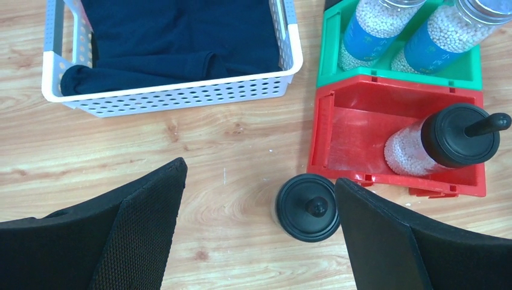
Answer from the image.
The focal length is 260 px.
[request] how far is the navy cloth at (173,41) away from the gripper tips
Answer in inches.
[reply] Roughly 10.2 inches.
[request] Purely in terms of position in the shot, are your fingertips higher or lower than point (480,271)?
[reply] Higher.
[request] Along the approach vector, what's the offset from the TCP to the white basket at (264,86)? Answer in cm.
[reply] Roughly 18.7 centimetres.
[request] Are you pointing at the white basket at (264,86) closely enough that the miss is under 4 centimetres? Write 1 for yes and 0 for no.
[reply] 0
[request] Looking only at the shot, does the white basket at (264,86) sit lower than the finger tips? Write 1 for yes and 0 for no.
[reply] 0.
